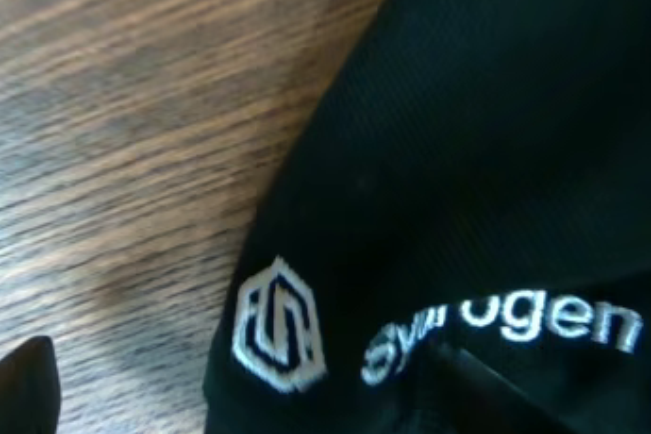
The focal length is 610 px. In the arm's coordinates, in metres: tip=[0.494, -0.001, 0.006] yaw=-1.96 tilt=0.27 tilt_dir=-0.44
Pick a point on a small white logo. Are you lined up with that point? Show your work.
Small white logo: pixel (276, 334)
Spot straight below the gripper: (249, 368)
Gap right in the picture ≈ 0.003 m
Gap up in the picture ≈ 0.008 m
Picture right, in the arm's axes = (cos(yaw), sin(yaw)) = (cos(-1.96), sin(-1.96)) = (-0.379, -0.925)
Picture up, in the arm's axes = (-sin(yaw), cos(yaw)) = (0.925, -0.379)
Move = gap right × picture right + gap up × picture up = 0.003 × (-0.379, -0.925) + 0.008 × (0.925, -0.379) = (0.006, -0.006) m
New position = tip + move = (0.494, -0.001) + (0.006, -0.006) = (0.500, -0.007) m
Distance to move = √(0.006² + (-0.006)²) = 0.008 m
Lined up (within 0.02 m)? 0.008 < 0.02, so yes
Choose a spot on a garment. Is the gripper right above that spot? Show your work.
Garment: pixel (561, 208)
Spot straight below the gripper: (249, 368)
Gap right in the picture ≈ 0.047 m
Gap up in the picture ≈ 0.026 m
Picture right, in the arm's axes = (cos(yaw), sin(yaw)) = (cos(-1.96), sin(-1.96)) = (-0.379, -0.925)
Picture up, in the arm's axes = (-sin(yaw), cos(yaw)) = (0.925, -0.379)
Move = gap right × picture right + gap up × picture up = 0.047 × (-0.379, -0.925) + 0.026 × (0.925, -0.379) = (0.006, -0.053) m
New position = tip + move = (0.494, -0.001) + (0.006, -0.053) = (0.500, -0.054) m
Distance to move = √(0.006² + (-0.053)²) = 0.053 m
Lined up (within 0.02 m)? 0.053 ≥ 0.02, so no
